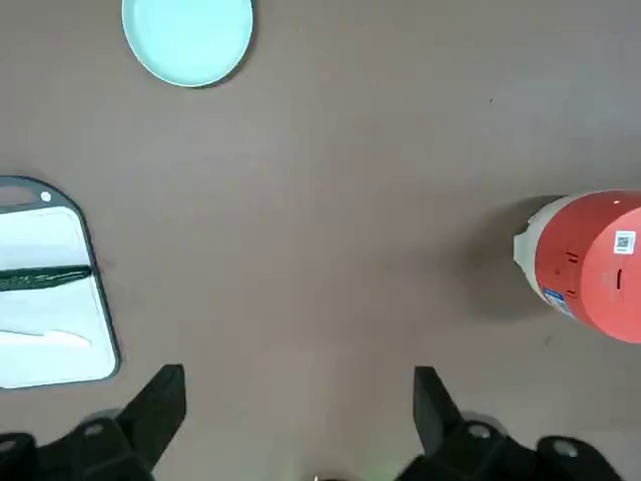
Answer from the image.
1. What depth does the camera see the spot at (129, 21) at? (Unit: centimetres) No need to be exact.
I'd estimate 55 cm.
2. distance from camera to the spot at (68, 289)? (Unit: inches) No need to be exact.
Roughly 25 in.
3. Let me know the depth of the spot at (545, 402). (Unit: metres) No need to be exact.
Estimated at 0.66 m.
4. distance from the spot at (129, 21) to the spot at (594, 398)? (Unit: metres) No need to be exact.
My estimate is 0.94 m.
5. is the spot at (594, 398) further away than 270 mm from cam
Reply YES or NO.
YES
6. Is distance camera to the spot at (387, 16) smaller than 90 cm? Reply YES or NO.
YES
